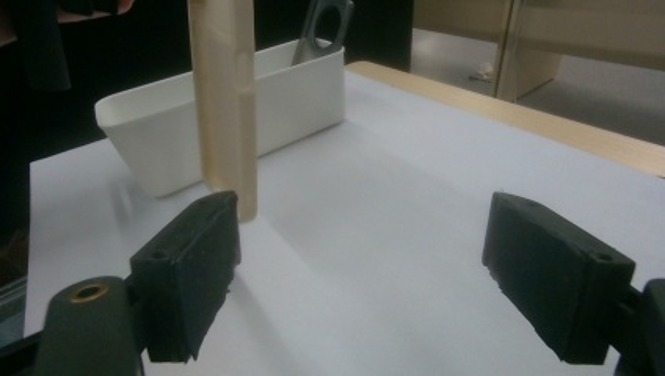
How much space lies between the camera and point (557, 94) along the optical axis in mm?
1893

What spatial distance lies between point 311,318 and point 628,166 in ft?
1.085

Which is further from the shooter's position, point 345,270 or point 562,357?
point 345,270

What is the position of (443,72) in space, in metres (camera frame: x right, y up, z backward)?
(0.762, 0.791, -2.330)

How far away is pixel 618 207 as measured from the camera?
11.30 inches

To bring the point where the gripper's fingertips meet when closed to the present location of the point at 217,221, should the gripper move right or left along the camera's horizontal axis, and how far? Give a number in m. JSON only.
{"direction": "left", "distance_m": 0.036}

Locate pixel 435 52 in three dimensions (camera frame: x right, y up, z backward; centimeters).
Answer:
(80.7, 106.0, -265.4)

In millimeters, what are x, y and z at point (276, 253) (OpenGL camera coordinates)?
(-47, -56, -291)

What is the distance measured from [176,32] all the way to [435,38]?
255.2cm

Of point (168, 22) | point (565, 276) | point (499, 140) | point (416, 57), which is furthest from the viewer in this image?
point (416, 57)

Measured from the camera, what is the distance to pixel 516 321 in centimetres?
22.1

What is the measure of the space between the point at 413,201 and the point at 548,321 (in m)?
0.250

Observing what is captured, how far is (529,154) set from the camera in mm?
359

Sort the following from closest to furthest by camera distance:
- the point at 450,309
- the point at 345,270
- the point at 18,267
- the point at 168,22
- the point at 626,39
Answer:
1. the point at 450,309
2. the point at 345,270
3. the point at 168,22
4. the point at 18,267
5. the point at 626,39

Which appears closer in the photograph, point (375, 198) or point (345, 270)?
point (345, 270)

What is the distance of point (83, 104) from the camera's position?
83.1 cm

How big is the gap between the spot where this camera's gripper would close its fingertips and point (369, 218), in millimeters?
202

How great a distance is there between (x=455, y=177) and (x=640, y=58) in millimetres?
1463

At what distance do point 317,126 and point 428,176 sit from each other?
16.1cm

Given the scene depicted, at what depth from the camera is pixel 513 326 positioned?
0.219 meters

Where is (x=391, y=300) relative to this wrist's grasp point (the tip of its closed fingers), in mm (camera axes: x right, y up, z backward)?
(34, -74, -132)

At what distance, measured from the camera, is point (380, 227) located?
30.1cm

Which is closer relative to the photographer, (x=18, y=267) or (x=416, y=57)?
(x=18, y=267)

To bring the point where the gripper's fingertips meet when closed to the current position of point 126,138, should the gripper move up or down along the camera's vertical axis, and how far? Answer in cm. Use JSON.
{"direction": "up", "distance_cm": 5.3}

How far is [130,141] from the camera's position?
321 millimetres

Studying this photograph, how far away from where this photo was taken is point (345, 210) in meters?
0.324
